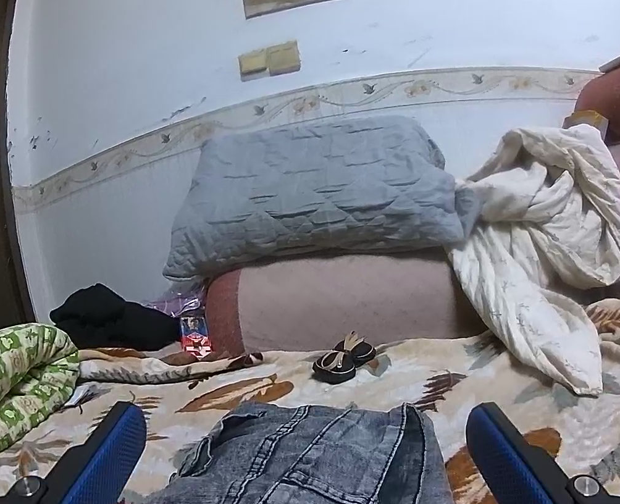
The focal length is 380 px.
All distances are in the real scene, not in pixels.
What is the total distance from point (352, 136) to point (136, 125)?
69.8 cm

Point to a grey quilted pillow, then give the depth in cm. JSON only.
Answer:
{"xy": [317, 192], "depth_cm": 72.9}

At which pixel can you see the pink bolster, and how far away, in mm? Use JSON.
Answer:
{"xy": [341, 298], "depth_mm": 696}

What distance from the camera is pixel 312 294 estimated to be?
28.02 inches

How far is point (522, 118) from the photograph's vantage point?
860 millimetres

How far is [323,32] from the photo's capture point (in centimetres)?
93.3

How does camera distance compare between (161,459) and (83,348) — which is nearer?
(161,459)

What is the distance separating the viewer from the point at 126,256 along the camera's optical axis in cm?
110.9

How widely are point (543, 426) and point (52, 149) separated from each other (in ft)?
5.17

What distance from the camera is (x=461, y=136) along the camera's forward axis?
89.9 cm

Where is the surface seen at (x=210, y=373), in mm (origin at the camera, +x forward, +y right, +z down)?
(625, -176, 211)

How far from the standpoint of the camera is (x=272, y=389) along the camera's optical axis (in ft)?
1.78

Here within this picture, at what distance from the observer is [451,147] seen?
0.91 metres

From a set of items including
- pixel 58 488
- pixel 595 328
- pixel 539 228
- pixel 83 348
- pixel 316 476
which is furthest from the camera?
pixel 83 348

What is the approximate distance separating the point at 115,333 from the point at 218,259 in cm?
28.5

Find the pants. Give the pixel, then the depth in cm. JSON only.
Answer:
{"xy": [305, 490], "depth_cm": 22.3}

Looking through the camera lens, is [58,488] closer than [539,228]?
Yes

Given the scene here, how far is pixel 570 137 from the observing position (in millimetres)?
638

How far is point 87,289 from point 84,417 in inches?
21.68

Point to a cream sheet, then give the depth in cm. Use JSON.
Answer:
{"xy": [546, 236], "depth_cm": 60.1}

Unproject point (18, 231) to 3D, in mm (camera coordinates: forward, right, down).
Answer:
(1099, -1079, -112)
